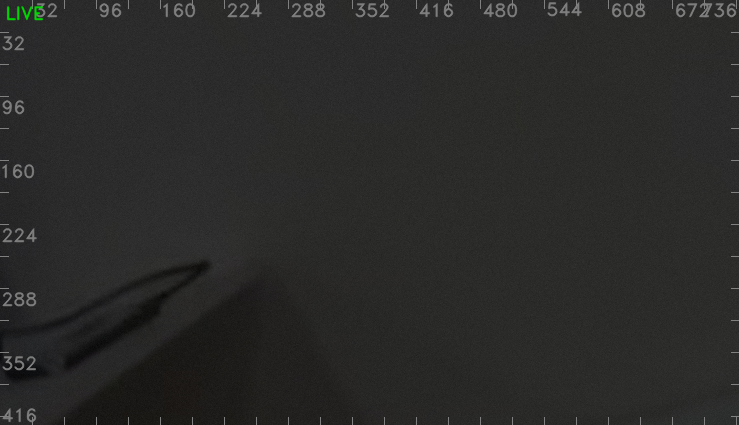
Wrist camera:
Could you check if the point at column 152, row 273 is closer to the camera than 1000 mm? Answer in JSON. {"estimate": true}
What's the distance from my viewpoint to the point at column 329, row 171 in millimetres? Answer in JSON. {"estimate_mm": 612}
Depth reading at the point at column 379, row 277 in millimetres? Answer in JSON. {"estimate_mm": 618}
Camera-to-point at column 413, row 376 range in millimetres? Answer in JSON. {"estimate_mm": 626}
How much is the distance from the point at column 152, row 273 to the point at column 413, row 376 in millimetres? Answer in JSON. {"estimate_mm": 214}
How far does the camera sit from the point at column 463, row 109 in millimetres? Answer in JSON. {"estimate_mm": 578}
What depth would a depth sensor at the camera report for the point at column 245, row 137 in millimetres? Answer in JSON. {"estimate_mm": 624}
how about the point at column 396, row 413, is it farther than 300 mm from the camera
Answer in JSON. {"estimate": true}
